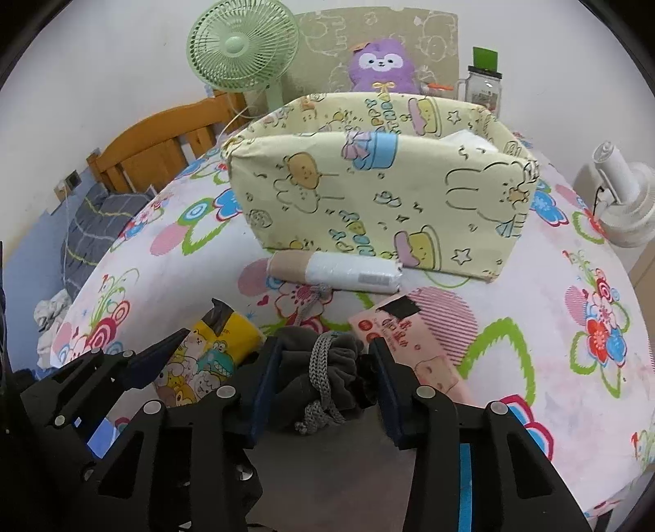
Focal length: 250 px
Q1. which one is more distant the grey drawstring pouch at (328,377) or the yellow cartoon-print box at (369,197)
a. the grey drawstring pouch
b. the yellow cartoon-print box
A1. b.

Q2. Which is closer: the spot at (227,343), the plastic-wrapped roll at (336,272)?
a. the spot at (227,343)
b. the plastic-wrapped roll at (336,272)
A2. a.

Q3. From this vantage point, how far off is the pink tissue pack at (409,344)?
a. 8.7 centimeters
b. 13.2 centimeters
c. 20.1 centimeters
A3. b.

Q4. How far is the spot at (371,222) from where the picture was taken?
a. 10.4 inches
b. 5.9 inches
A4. b.

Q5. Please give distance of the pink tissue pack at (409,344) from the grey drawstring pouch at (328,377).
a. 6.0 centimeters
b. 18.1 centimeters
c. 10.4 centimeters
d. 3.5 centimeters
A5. a.

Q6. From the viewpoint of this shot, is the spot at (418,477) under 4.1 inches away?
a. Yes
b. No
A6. a.

